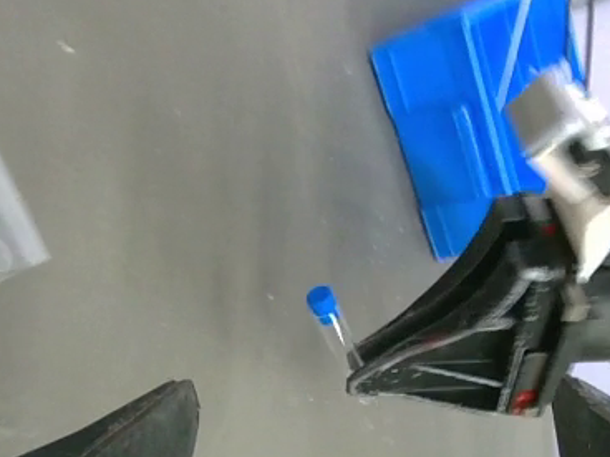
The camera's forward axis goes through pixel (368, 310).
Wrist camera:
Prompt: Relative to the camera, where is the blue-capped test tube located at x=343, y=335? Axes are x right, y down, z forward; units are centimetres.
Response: [-1.3, 1.3, 34.7]

